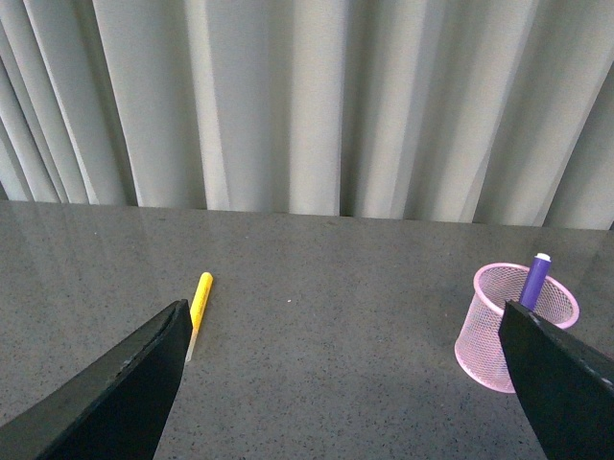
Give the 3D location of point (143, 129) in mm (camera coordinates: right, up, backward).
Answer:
(-252, 163, -587)

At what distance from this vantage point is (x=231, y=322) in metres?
0.44

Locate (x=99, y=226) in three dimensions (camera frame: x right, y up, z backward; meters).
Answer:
(-0.332, 0.014, -0.609)

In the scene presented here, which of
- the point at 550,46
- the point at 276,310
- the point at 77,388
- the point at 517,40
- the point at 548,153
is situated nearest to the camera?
the point at 77,388

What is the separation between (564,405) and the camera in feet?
0.26

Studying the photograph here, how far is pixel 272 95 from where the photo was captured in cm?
58.6

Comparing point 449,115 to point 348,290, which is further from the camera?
point 449,115

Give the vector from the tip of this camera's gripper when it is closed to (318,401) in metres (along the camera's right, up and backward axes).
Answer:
(0.002, -0.134, -0.257)

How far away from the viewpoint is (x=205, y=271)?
1.705 feet

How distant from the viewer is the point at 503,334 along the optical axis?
0.326 ft

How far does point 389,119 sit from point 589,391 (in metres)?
0.55

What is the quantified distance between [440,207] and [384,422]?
0.43 meters

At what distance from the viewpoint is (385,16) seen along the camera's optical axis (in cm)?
51.5

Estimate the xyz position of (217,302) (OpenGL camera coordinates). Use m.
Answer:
(-0.110, -0.082, -0.468)

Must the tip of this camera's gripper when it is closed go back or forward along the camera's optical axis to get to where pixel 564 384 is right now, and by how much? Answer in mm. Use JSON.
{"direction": "back", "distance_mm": 24}

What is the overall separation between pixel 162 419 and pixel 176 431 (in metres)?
0.28

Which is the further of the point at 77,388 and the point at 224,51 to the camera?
the point at 224,51

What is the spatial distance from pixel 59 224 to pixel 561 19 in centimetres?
80.3

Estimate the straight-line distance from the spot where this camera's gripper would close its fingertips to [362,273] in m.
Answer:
0.43

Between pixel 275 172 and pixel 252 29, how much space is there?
0.738 ft

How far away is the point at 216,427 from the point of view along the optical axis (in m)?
0.33

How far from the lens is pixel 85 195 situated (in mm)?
663

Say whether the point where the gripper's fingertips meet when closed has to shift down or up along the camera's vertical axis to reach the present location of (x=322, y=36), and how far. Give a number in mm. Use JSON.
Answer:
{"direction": "up", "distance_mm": 289}

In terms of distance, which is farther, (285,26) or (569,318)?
(285,26)

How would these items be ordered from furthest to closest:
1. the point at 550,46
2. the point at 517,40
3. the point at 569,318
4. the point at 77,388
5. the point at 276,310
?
the point at 550,46 → the point at 517,40 → the point at 276,310 → the point at 569,318 → the point at 77,388

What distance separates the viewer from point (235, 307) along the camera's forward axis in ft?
1.52

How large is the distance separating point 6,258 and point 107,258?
140mm
